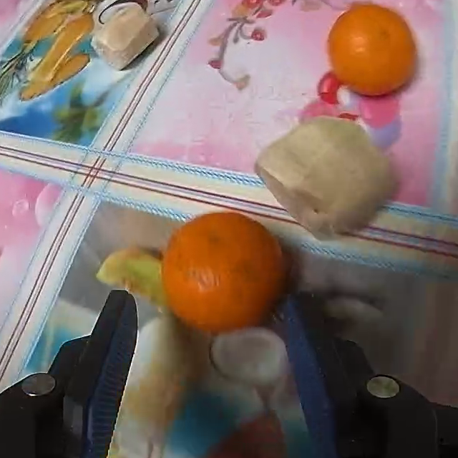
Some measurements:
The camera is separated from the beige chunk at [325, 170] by five inches.
